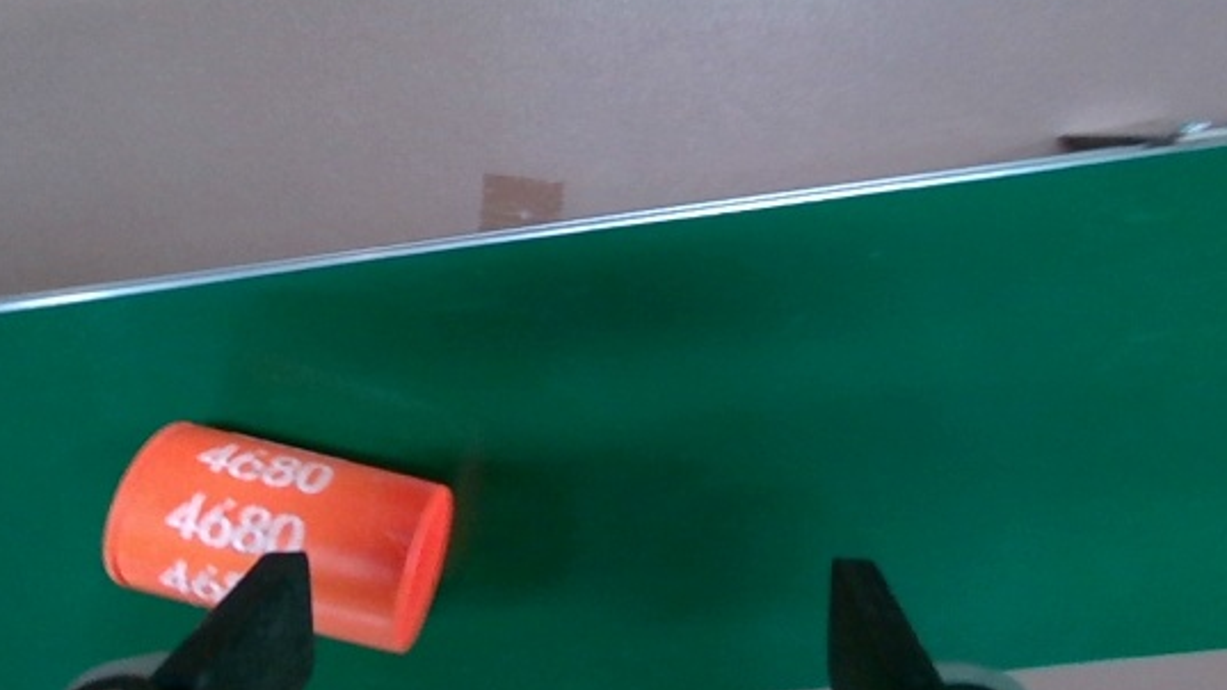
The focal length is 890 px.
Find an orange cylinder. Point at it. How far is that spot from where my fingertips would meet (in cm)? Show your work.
Where the fingertips would meet: pixel (578, 581), depth: about 16.4 cm
Orange cylinder: pixel (275, 535), depth: about 22.6 cm
Ahead = object depth - fingertip depth = 22.6 - 16.4 = 6.2 cm
Right of the fingertips: about -8.2 cm
Down from the fingertips: about 1.1 cm
Straight-line distance = sqrt(ahead^2 + right^2 + down^2) = sqrt(6.2^2 + (-8.2)^2 + 1.1^2) = 10.3 cm
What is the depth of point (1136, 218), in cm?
23.7
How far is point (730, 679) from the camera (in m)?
0.265
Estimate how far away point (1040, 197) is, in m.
0.237
